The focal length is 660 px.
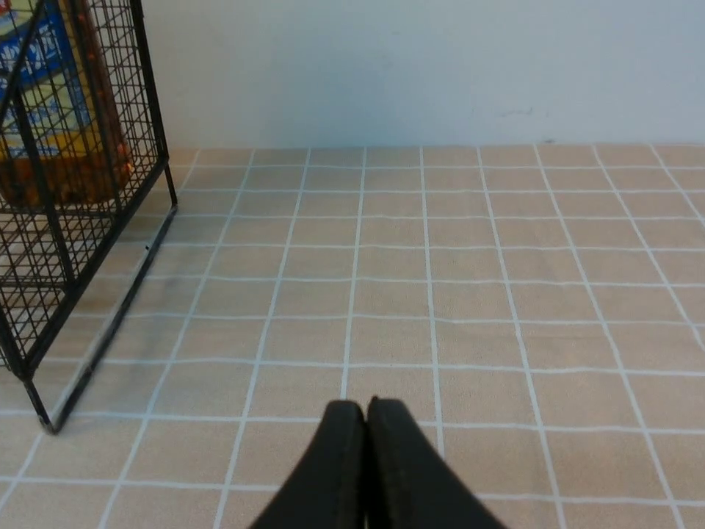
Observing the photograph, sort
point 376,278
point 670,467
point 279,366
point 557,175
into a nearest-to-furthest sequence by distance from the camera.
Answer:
point 670,467, point 279,366, point 376,278, point 557,175

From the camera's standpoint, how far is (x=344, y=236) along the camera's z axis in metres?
0.495

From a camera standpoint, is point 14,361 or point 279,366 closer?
point 14,361

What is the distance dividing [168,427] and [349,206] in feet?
0.829

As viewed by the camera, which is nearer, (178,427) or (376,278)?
(178,427)

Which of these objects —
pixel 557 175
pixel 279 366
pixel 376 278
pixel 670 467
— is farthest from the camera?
pixel 557 175

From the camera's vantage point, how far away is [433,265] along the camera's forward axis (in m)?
0.459

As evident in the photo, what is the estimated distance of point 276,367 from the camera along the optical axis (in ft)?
1.233

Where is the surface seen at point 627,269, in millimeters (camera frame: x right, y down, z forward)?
(184, 3, 451)

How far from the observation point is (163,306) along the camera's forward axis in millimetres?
426

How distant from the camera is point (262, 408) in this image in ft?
1.143

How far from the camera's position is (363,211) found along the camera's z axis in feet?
1.721

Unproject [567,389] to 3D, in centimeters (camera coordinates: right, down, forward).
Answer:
(11.4, 6.6, 35.5)

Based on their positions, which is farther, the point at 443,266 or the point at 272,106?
the point at 272,106

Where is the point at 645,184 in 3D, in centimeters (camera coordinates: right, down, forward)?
(23.9, -6.5, 55.2)

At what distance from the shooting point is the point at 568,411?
1.121ft

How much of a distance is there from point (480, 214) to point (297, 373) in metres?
0.219

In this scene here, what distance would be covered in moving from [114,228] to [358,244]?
0.548ft

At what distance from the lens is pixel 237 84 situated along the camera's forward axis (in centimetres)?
58.0

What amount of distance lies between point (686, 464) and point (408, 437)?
10.52 inches

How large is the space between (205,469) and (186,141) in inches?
14.69

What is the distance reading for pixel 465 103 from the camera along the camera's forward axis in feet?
1.937

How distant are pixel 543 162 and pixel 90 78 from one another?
37.5 centimetres
